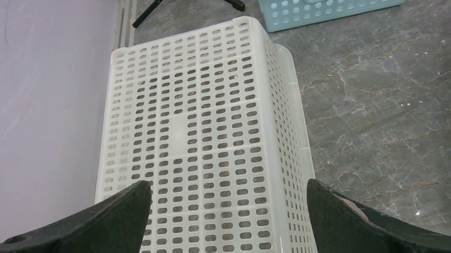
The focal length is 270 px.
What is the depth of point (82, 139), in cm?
44.1
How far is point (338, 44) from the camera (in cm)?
38.1
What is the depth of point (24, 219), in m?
0.33
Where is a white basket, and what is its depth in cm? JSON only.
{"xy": [205, 136], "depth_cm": 27.1}
